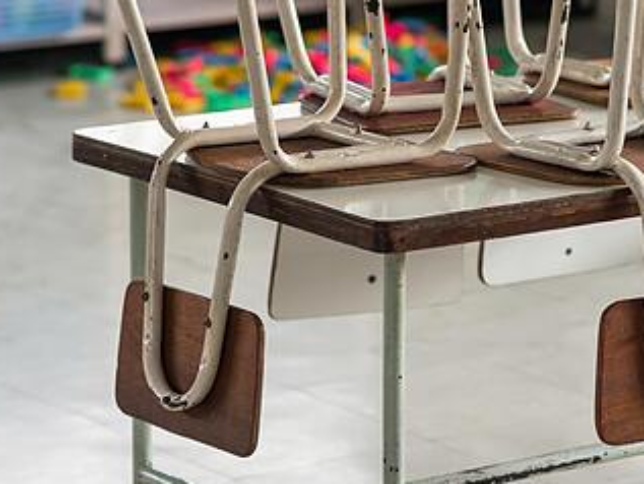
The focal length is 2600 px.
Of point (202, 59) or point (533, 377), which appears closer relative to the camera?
point (533, 377)

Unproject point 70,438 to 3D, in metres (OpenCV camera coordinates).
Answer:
(-0.41, 0.32, 4.22)

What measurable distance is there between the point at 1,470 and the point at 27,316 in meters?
0.92

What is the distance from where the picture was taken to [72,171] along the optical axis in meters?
6.18

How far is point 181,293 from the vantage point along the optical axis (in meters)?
3.22

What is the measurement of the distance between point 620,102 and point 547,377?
1.56m

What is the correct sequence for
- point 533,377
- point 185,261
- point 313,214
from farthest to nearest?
point 185,261
point 533,377
point 313,214

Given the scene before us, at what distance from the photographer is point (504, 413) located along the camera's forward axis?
14.3ft

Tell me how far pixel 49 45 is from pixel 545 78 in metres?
4.44

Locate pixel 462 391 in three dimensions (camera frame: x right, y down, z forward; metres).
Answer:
(0.24, 0.26, 4.49)

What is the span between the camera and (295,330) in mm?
4857

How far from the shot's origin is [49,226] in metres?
5.65

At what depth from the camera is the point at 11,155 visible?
20.9 ft

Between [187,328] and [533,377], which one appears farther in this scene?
[533,377]

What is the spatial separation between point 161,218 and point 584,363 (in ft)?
5.37

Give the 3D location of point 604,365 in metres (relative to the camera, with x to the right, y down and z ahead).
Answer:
(0.34, 0.15, 3.09)

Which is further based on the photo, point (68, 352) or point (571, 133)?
point (68, 352)

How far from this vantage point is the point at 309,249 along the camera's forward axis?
3291 millimetres

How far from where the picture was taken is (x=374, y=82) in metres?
3.31

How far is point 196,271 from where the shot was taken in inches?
209

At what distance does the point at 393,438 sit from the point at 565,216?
13.2 inches

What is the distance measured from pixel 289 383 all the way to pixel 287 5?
1476 mm

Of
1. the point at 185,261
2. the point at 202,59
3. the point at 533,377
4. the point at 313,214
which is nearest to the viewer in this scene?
the point at 313,214
